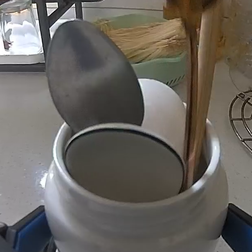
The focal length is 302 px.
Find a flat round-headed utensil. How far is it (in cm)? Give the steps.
Location: (122, 166)
Opposite edges: (64, 156), (183, 173)
Span in the image = sqrt((183 - 64)^2 + (173 - 156)^2) = 120 px
Physical span: about 3.8 cm
Depth = focal length * physical span / span in the image = 302 * 3.8 / 120 = 9.6 cm
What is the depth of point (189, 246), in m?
0.096
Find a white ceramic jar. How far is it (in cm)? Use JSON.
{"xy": [134, 212], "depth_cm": 8.6}
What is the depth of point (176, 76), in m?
0.344
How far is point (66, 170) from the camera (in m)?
0.093
